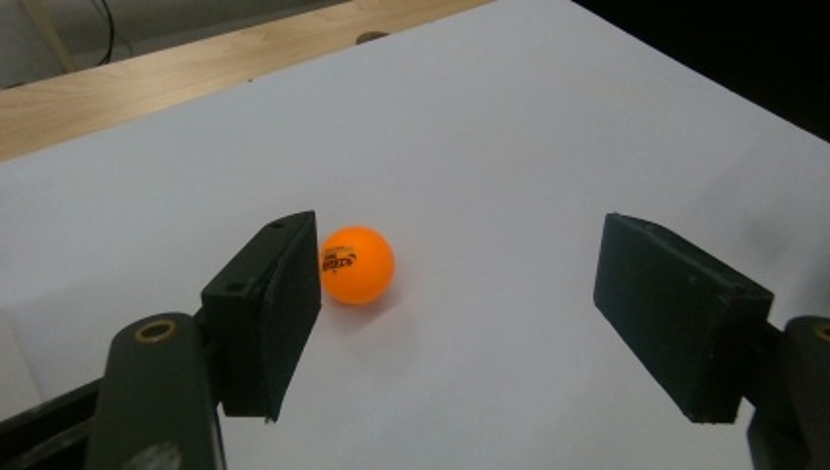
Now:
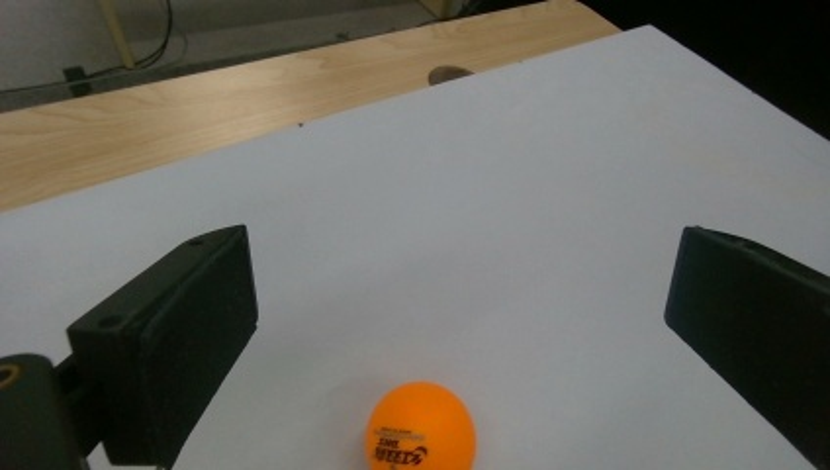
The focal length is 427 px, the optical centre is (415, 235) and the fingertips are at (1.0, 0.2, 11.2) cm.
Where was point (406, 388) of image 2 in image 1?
[347, 229]
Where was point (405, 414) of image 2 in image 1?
[344, 240]
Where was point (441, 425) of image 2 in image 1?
[367, 246]
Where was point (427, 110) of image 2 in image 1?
[356, 63]
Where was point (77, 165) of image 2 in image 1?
[67, 127]
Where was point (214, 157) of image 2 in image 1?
[182, 108]
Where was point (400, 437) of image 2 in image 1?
[337, 251]
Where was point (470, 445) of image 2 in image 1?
[390, 263]
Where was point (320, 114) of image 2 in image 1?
[266, 72]
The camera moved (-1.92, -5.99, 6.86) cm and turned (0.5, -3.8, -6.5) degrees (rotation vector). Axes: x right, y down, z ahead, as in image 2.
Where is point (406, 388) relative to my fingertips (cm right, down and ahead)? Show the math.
Match in image 1: (347, 229)
Lens distortion: small
With the camera's turn undone = (347, 229) rotated by (-0.5, 3.8, 6.5) degrees = (377, 227)
Disparity in y = 227 − 388 = -161 px
Pixels from centre = 227 − 235 = -8 px
Depth = (focal length × move down − pixels from centre × move ahead) / disparity = (427 × (-5.99) − (-8) × 6.86) / (-161) = (-2557.73 − (-54.88)) / (-161) = -2502.85 / (-161) = 15.5 cm
Right of the camera = (x − centre x) × depth / focal length = (406 − 415) × 15.5 / 427 = -0.3 cm
Down from the camera = (y − centre y) × depth / focal length = (388 − 235) × 15.5 / 427 = 5.6 cm
Offset = (right, down, depth) − fingertips = (-0.3, 5.6, 15.5) − (1.0, 0.2, 11.2) = (-1.3, 5.4, 4.3) cm
If I closed now, would that point be between the fingertips? no
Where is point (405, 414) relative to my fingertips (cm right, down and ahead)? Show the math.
Match in image 1: (344, 240)
Lens distortion: small
With the camera's turn undone = (344, 240) rotated by (-0.5, 3.8, 6.5) degrees = (372, 237)
Disparity in y = 237 − 414 = -177 px
Pixels from centre = 237 − 235 = 2 px
Depth = (focal length × move down − pixels from centre × move ahead) / disparity = (427 × (-5.99) − 2 × 6.86) / (-177) = (-2557.73 − 13.72) / (-177) = -2571.45 / (-177) = 14.5 cm
Right of the camera = (x − centre x) × depth / focal length = (405 − 415) × 14.5 / 427 = -0.3 cm
Down from the camera = (y − centre y) × depth / focal length = (414 − 235) × 14.5 / 427 = 6.1 cm
Offset = (right, down, depth) − fingertips = (-0.3, 6.1, 14.5) − (1.0, 0.2, 11.2) = (-1.3, 5.9, 3.3) cm
If I closed now, would that point be between the fingertips? no
